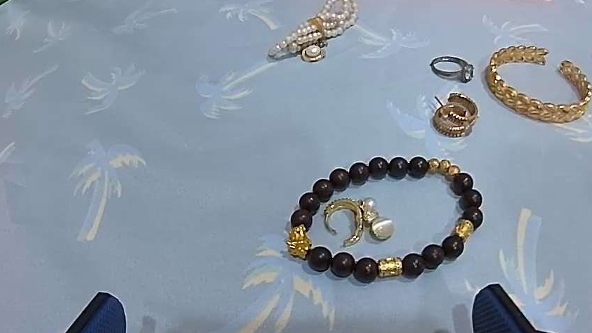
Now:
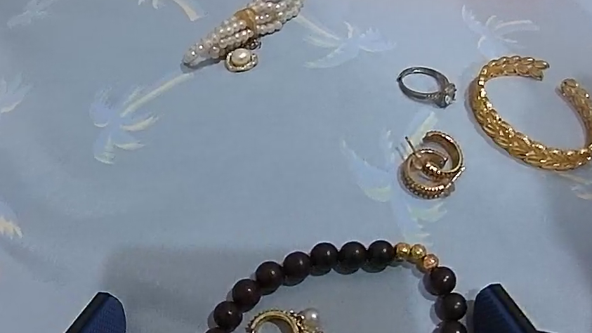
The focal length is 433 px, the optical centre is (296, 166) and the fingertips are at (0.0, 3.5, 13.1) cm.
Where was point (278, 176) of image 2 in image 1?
[343, 123]
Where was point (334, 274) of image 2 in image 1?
[387, 179]
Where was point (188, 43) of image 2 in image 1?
[271, 43]
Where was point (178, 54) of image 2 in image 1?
[264, 50]
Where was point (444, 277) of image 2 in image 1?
[464, 179]
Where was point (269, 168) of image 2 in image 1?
[336, 118]
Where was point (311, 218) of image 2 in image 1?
[368, 147]
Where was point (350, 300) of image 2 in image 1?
[398, 194]
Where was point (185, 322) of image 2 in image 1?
[275, 216]
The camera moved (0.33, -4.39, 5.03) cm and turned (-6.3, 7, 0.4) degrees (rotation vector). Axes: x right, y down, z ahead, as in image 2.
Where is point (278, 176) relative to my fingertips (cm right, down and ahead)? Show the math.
In image 1: (343, 123)
Lens distortion: small
Without the rotation = (343, 123) rotated by (6.3, -7, -0.4) degrees = (290, 74)
Parallax in y = 74 - 176 = -102 px
Pixels from centre = 74 - 166 = -92 px
Depth = (focal length * move down - pixels from centre * move ahead) / parallax = (433 * (-4.39) - (-92) * 5.03) / (-102) = (-1900.87 - (-462.76)) / (-102) = -1438.11 / (-102) = 14.1 cm
Right of the camera = (x - centre x) * depth / focal length = (278 - 296) * 14.1 / 433 = -0.6 cm
Down from the camera = (y - centre y) * depth / focal length = (176 - 166) * 14.1 / 433 = 0.3 cm
From the fingertips = (right, down, depth) - fingertips = (-0.6, 0.3, 14.1) - (0.0, 3.5, 13.1) = (-0.6, -3.2, 1.0) cm
Between the fingers? no
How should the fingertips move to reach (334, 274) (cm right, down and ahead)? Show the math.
In image 1: (387, 179)
Lens distortion: small
Without the rotation = (387, 179) rotated by (6.3, -7, -0.4) degrees = (333, 131)
Parallax in y = 131 - 274 = -143 px
Pixels from centre = 131 - 166 = -35 px
Depth = (focal length * move down - pixels from centre * move ahead) / parallax = (433 * (-4.39) - (-35) * 5.03) / (-143) = (-1900.87 - (-176.05)) / (-143) = -1724.82 / (-143) = 12.1 cm
Right of the camera = (x - centre x) * depth / focal length = (334 - 296) * 12.1 / 433 = 1.1 cm
Down from the camera = (y - centre y) * depth / focal length = (274 - 166) * 12.1 / 433 = 3.0 cm
From the fingertips = (right, down, depth) - fingertips = (1.1, 3.0, 12.1) - (0.0, 3.5, 13.1) = (1.1, -0.5, -1.0) cm
Between the fingers? yes
